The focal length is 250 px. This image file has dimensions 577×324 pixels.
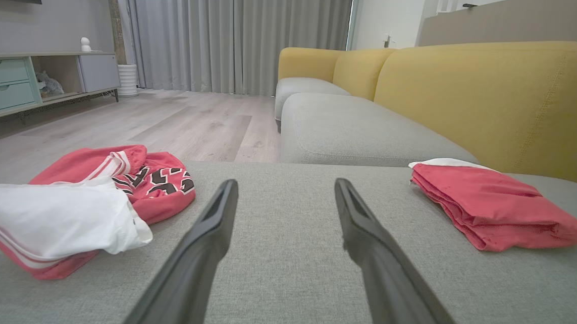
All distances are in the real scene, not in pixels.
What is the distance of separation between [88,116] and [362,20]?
2.991 meters

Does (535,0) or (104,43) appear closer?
(535,0)

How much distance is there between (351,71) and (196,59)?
234.4 centimetres

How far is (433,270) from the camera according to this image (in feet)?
0.787

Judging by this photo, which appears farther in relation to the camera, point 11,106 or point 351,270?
point 11,106

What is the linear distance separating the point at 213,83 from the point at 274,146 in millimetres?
2394

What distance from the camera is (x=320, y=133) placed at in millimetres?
770

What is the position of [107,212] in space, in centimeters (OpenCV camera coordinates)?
(-17.1, 4.8, 22.6)

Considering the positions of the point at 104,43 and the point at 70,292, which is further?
the point at 104,43

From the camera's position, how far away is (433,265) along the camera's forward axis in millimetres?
245

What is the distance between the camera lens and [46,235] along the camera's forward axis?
0.198 metres

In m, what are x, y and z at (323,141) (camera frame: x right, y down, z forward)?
(0.101, -0.059, 0.715)

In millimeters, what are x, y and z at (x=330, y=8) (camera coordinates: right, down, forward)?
(568, -2090, 3360)

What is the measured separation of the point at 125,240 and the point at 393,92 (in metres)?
1.482

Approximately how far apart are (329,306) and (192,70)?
152.12 inches

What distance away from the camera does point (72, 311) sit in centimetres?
18.2

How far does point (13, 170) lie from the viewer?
1.097 m

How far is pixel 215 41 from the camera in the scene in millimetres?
3397

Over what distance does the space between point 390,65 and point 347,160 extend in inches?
43.25

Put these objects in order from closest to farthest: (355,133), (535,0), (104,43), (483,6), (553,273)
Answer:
(553,273) < (355,133) < (535,0) < (483,6) < (104,43)

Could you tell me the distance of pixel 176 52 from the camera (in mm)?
3409

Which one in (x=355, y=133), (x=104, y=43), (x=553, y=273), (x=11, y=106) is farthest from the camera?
(x=104, y=43)

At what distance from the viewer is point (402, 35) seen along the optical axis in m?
1.955
